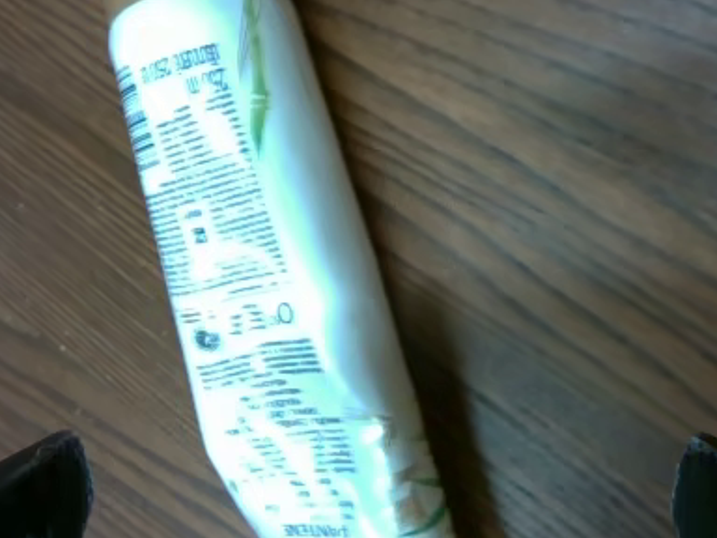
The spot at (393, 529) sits 161 millimeters from the camera.
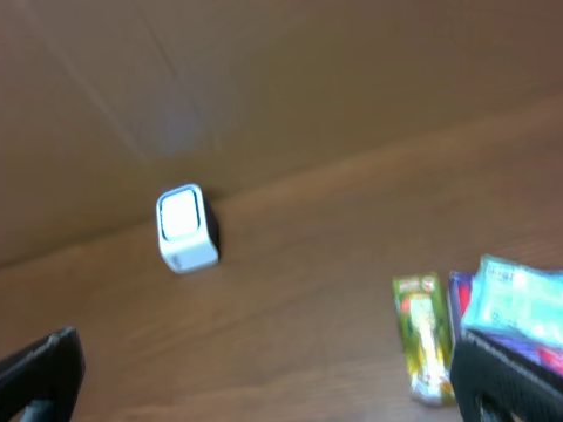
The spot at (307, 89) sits 623 millimeters from the camera.
